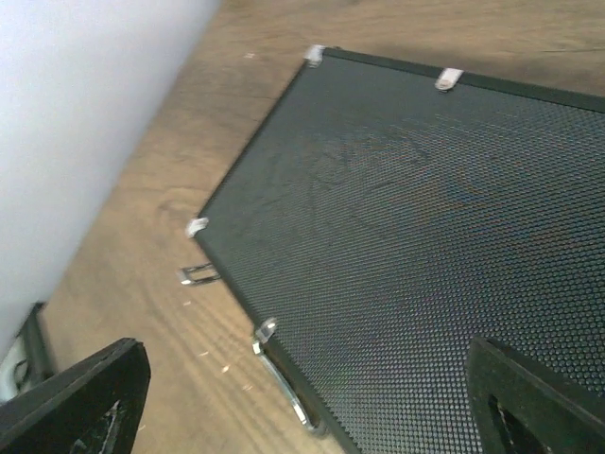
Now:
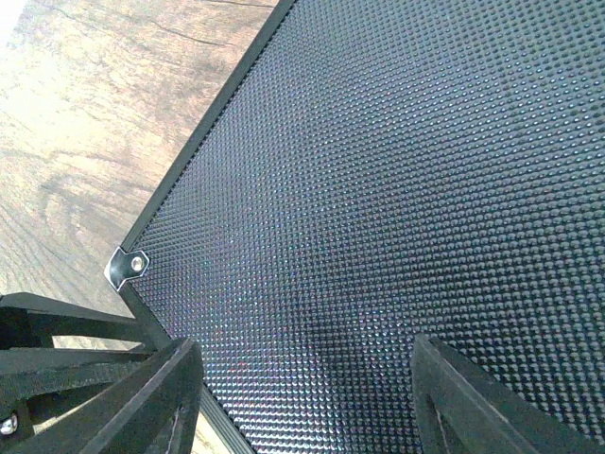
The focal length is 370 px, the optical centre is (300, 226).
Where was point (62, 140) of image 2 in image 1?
[173, 179]
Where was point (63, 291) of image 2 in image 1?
[165, 265]
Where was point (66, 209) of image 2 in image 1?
[171, 218]
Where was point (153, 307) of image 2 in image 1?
[209, 238]
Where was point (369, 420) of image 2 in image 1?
moved
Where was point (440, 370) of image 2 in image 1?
on the gripper
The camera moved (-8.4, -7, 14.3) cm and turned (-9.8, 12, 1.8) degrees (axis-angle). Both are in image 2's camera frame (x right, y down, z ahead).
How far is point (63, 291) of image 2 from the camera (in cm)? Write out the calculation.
In image 1: (165, 265)
Lens distortion: small
With the camera's turn undone = (165, 265) rotated by (9.8, -12, -1.8) degrees = (70, 208)
Disparity in y = 208 - 291 = -83 px
Pixels from centre = 208 - 226 = -18 px
Depth = (focal length × move down - pixels from centre × move ahead) / disparity = (370 × (-7) - (-18) × 14.3) / (-83) = (-2590 - (-257.4)) / (-83) = -2332.6 / (-83) = 28.1 cm
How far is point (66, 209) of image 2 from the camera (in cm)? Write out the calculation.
In image 1: (171, 218)
Lens distortion: small
With the camera's turn undone = (171, 218) rotated by (9.8, -12, -1.8) degrees = (71, 155)
Disparity in y = 155 - 209 = -54 px
Pixels from centre = 155 - 226 = -71 px
Depth = (focal length × move down - pixels from centre × move ahead) / disparity = (370 × (-7) - (-71) × 14.3) / (-54) = (-2590 - (-1015.3)) / (-54) = -1574.7 / (-54) = 29.2 cm
